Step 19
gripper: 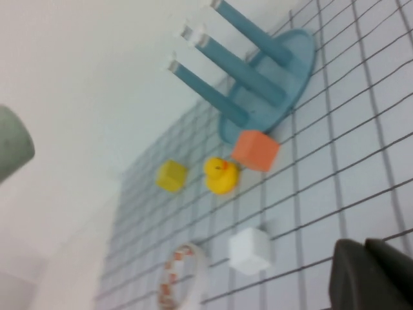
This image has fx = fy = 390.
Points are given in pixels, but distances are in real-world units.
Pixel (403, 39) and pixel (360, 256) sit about 322 mm from each other.
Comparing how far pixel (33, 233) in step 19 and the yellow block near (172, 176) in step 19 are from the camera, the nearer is the yellow block near (172, 176) in step 19.
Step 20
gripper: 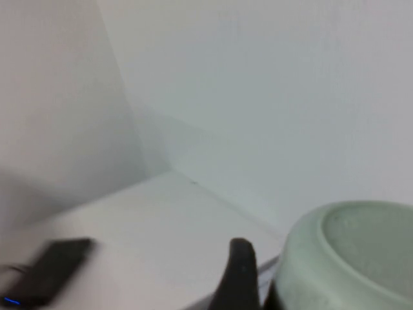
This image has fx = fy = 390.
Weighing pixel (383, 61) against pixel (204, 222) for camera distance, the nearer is pixel (383, 61).
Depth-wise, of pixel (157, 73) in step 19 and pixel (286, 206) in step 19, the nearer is pixel (286, 206) in step 19.
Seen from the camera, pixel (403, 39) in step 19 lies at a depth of 356 mm.
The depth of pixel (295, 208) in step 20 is 737 mm.
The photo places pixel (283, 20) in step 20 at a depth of 565 mm.
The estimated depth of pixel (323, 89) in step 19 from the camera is 418 mm.
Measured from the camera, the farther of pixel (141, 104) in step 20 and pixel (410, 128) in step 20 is pixel (141, 104) in step 20.
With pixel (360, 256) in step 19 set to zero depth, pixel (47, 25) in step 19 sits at 576 mm.
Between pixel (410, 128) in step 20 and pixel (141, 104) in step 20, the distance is 842 mm.
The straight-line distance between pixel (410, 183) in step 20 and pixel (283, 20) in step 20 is 282 mm.
